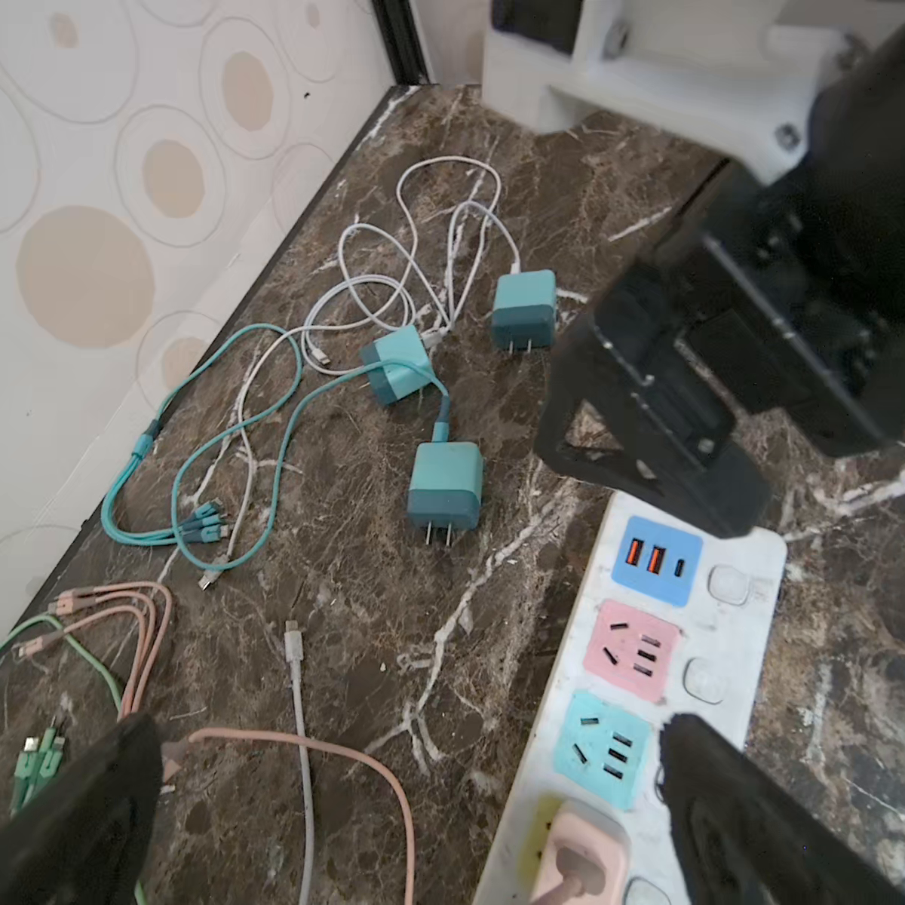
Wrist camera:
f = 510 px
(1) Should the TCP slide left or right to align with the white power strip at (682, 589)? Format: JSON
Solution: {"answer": "right"}
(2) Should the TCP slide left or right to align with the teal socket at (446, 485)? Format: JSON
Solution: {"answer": "right"}
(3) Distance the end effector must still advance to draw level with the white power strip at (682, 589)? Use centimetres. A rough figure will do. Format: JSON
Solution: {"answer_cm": 12}
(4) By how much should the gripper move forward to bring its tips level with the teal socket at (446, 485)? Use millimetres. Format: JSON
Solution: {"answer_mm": 202}
